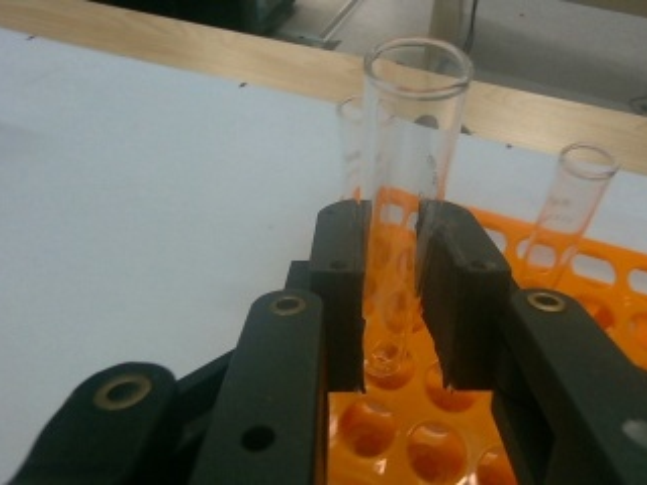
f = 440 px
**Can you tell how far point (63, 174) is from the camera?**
28.3 cm

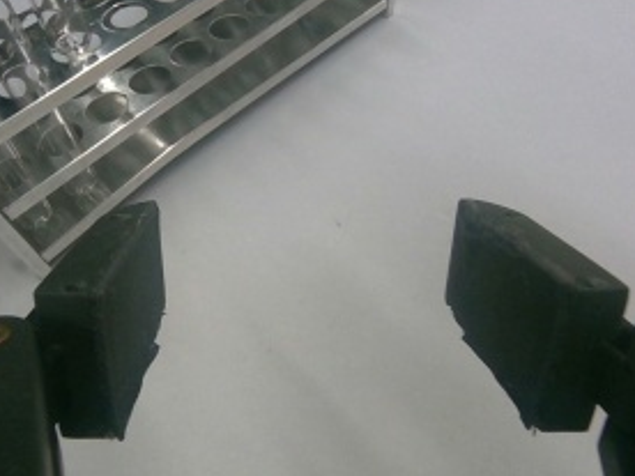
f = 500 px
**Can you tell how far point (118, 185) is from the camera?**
21.4 cm

